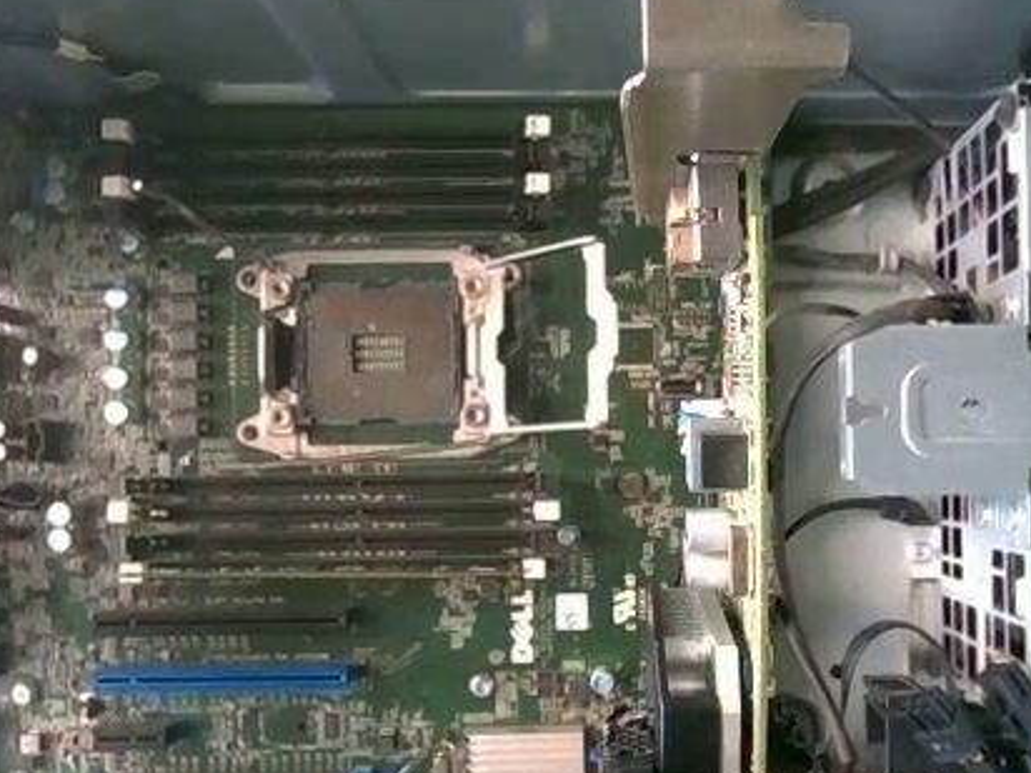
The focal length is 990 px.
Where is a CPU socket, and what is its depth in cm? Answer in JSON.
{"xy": [376, 336], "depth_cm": 35.6}
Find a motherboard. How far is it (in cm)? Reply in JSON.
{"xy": [331, 459], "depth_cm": 35.4}
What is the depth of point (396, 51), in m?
0.319
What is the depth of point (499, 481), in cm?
35.5
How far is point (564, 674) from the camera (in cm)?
35.8
